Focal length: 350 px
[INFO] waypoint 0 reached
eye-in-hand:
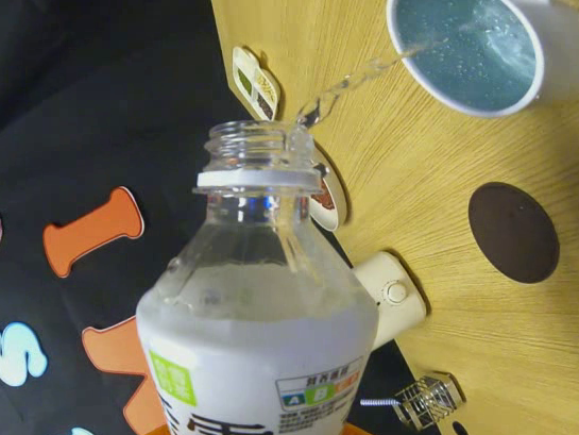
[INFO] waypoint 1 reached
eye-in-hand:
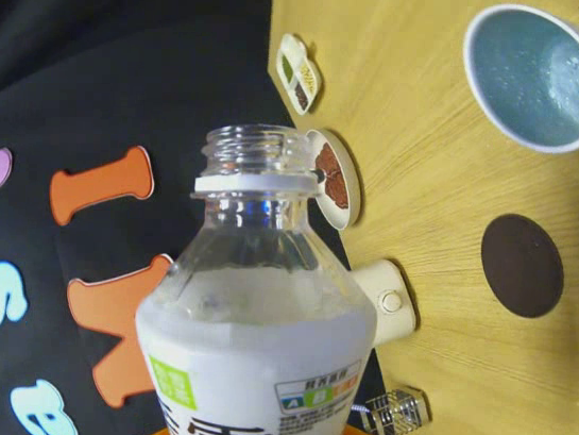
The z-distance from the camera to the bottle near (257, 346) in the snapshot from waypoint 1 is 64 millimetres.
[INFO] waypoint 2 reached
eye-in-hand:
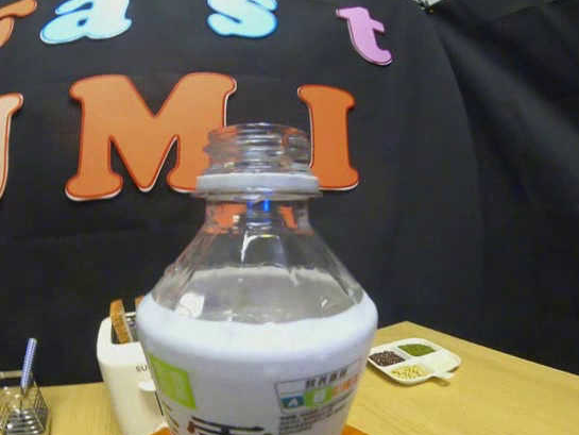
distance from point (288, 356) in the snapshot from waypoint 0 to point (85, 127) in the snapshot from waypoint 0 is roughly 1124 millimetres
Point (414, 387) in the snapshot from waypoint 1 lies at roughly 517 millimetres from the camera.
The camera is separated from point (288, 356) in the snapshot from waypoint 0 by 64 millimetres.
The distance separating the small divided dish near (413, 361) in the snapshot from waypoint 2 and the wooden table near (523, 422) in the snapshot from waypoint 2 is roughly 257 millimetres.
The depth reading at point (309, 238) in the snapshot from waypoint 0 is 87 millimetres.
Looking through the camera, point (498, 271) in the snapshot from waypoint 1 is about 293 millimetres away.
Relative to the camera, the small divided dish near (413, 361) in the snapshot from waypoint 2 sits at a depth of 549 millimetres.
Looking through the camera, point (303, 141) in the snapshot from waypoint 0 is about 90 millimetres away.
